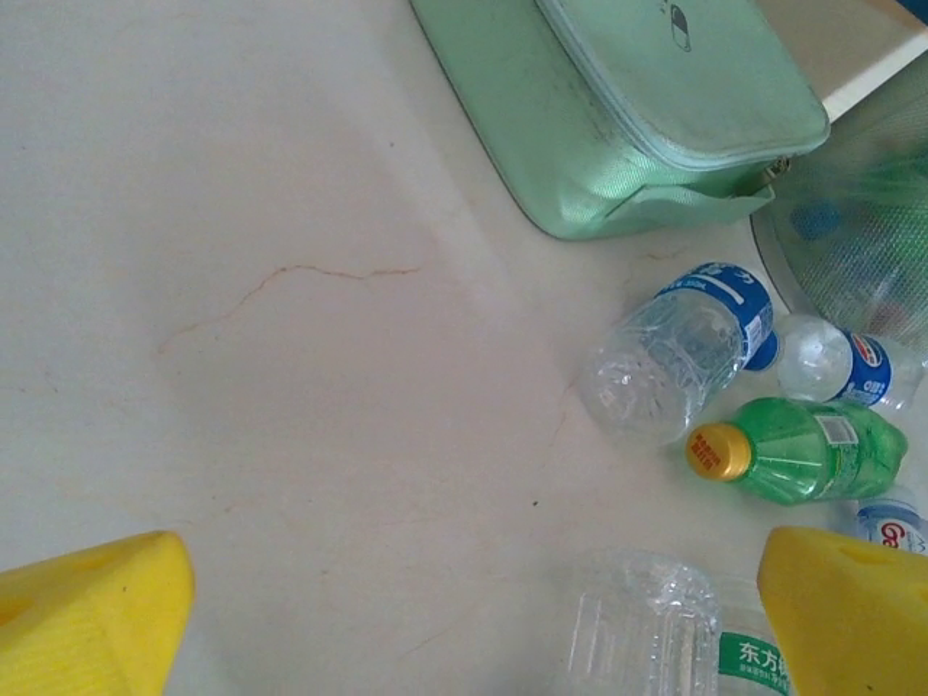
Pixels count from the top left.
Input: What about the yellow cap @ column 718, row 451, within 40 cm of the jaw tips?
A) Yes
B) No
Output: A
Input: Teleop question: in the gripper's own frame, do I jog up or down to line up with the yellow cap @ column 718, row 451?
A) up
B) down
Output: B
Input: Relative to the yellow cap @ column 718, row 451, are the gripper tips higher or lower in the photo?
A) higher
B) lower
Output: B
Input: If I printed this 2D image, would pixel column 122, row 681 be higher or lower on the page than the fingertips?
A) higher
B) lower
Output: B
